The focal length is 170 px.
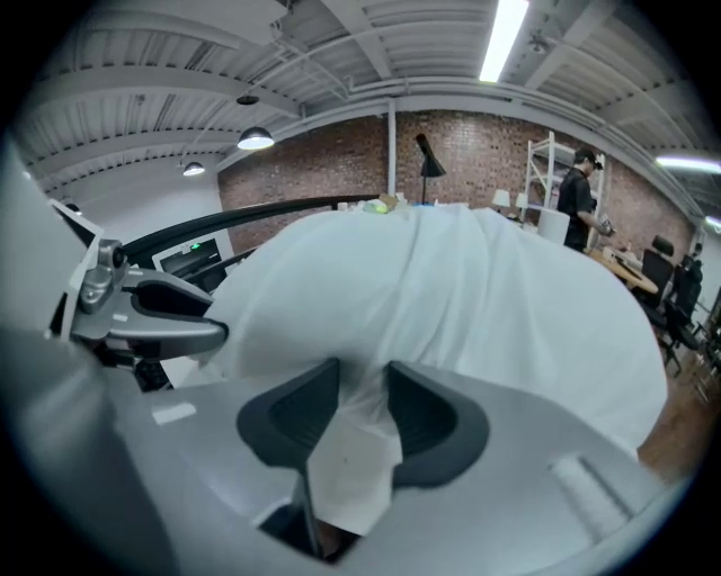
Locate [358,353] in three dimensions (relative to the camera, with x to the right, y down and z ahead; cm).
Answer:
(-0.3, 4.7, 10.2)

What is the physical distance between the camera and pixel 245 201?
3993 millimetres

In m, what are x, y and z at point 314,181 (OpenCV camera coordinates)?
(-0.955, -1.972, 3.036)

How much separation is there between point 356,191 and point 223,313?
124.99 inches

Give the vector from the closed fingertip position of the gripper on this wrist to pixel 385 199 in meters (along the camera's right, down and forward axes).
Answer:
(0.166, -0.613, 0.996)

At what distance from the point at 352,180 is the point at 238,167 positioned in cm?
364.5

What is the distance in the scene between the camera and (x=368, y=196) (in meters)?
2.147

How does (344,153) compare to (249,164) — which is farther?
(249,164)

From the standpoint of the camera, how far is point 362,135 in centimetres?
235.5

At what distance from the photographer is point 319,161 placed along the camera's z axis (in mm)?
2813

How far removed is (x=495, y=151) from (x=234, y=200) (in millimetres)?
6299

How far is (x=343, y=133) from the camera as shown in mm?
2432

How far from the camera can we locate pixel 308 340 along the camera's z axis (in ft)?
0.362

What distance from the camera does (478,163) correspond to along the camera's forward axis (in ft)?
6.285

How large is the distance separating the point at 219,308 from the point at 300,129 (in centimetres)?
405.3

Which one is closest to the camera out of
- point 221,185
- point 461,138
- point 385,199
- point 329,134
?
point 385,199

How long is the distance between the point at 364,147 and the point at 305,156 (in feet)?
4.119

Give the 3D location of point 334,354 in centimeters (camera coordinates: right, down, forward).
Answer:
(-1.9, 4.9, 10.5)

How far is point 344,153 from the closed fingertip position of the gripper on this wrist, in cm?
342.5

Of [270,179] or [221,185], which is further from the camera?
[221,185]

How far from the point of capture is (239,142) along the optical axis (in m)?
1.590

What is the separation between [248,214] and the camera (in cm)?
73.2

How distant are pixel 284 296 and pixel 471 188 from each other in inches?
116.93

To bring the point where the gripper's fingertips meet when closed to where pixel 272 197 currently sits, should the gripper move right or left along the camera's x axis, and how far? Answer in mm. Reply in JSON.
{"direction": "left", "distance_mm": 2190}

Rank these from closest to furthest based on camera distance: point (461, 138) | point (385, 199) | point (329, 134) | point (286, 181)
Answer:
point (385, 199) < point (461, 138) < point (329, 134) < point (286, 181)

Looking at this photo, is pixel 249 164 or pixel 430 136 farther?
pixel 249 164
